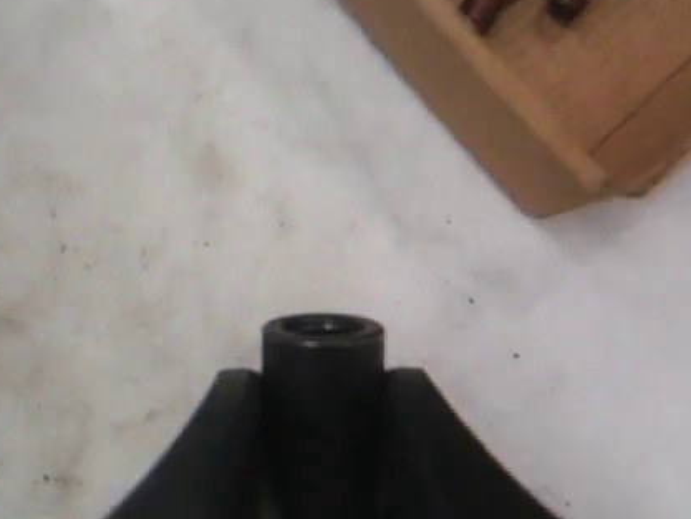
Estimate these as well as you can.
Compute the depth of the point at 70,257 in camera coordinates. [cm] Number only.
18.3
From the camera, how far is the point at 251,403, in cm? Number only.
10.4
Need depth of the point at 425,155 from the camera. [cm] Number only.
20.6
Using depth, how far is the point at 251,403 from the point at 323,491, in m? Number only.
0.016
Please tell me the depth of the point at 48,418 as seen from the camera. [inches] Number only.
7.1
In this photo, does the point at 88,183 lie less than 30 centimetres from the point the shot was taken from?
Yes.
